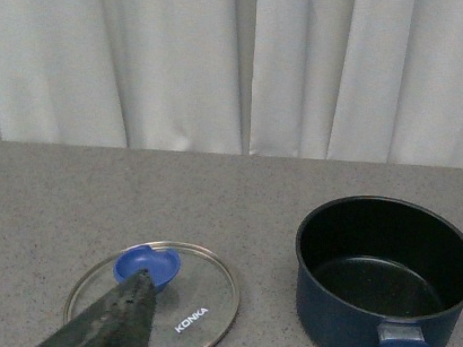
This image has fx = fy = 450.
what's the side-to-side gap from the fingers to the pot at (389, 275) Around 3.9in to the right.
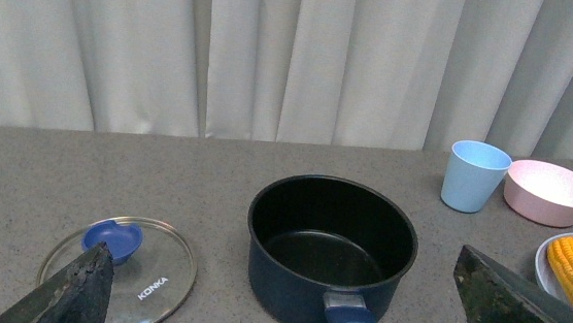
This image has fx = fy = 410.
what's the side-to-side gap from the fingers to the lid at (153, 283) Around 4.2in to the left.
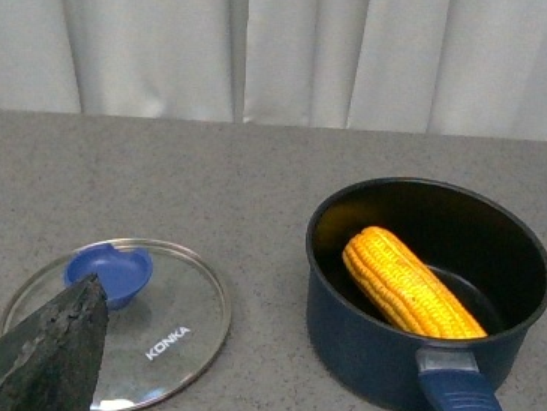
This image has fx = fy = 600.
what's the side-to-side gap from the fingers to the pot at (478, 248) Around 5.5in to the right.
